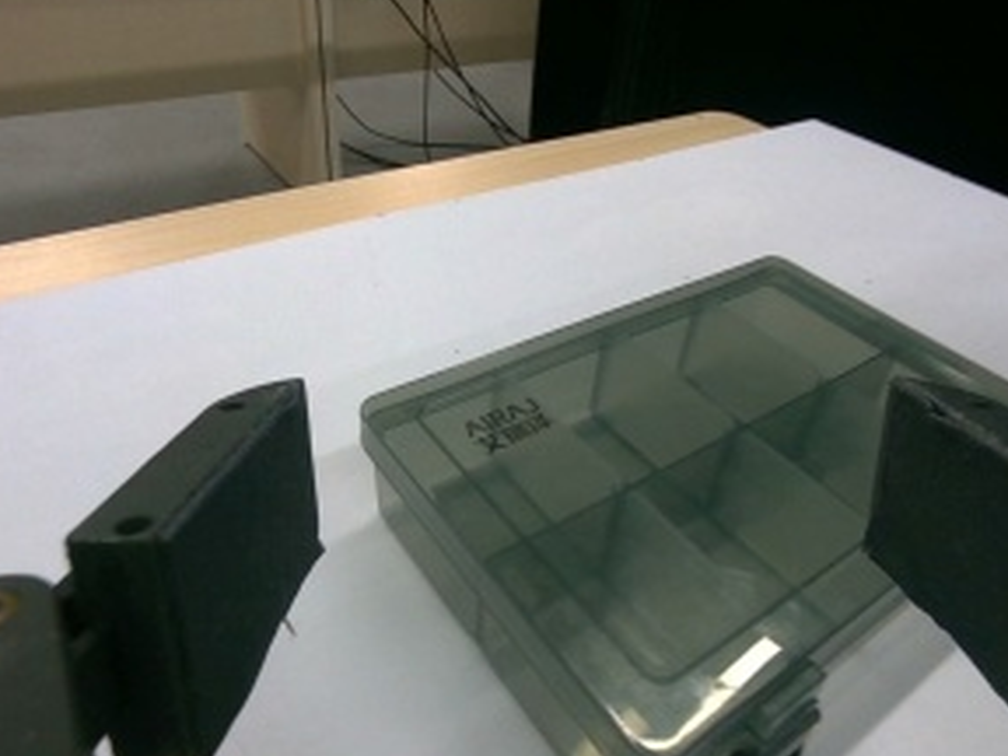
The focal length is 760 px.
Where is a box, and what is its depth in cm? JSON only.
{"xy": [603, 498], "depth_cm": 21.0}
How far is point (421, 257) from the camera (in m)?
0.39
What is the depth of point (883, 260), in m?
0.43
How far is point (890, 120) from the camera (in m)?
1.04
